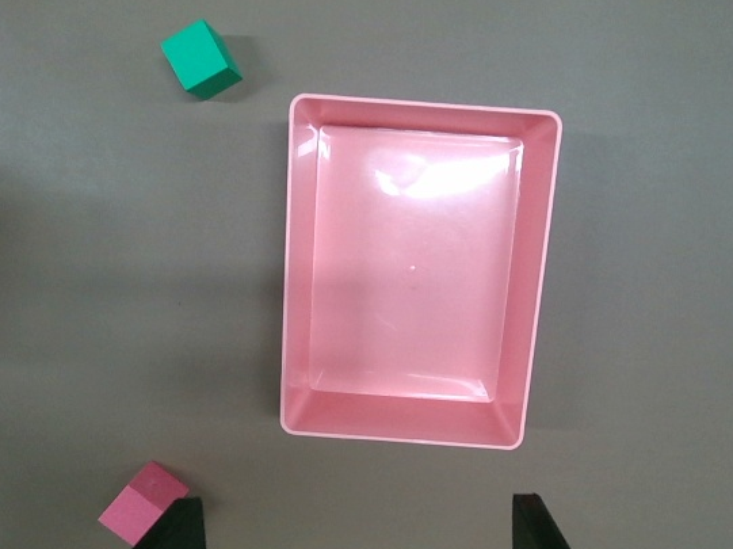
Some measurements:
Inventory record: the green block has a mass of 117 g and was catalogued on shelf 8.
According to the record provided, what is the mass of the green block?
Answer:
The recorded mass of the green block is 117 g.
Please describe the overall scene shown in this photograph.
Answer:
The photograph shows a grey surface viewed from above, with an empty pink rectangular container near the centre. A green block lies towards the upper left and a pink block towards the lower left. Two dark gripper fingers are visible along the bottom edge.
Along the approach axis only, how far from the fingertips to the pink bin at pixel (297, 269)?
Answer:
384 mm
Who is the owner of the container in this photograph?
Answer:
The photograph cannot show this.
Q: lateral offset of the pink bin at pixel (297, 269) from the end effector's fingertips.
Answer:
84 mm to the left
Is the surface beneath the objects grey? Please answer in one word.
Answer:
Yes
